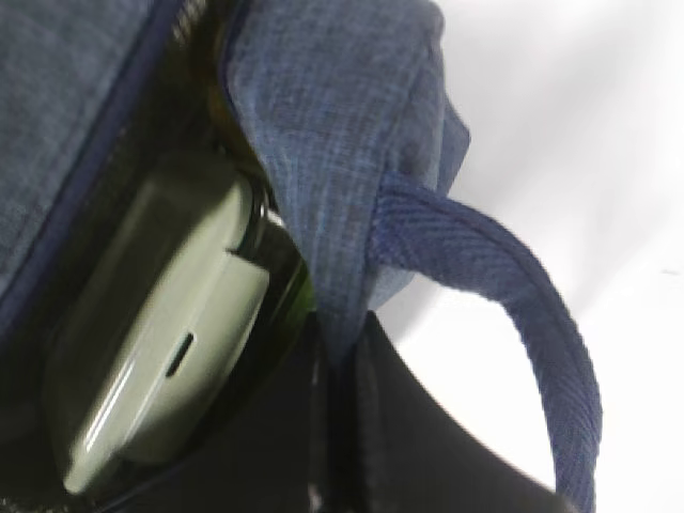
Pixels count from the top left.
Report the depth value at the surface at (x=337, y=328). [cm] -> 11.0 centimetres
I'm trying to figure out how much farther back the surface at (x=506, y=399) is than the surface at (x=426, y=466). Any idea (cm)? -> 21.5 centimetres
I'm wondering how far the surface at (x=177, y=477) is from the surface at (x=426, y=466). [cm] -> 3.0 centimetres
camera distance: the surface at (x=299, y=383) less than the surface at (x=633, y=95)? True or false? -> true
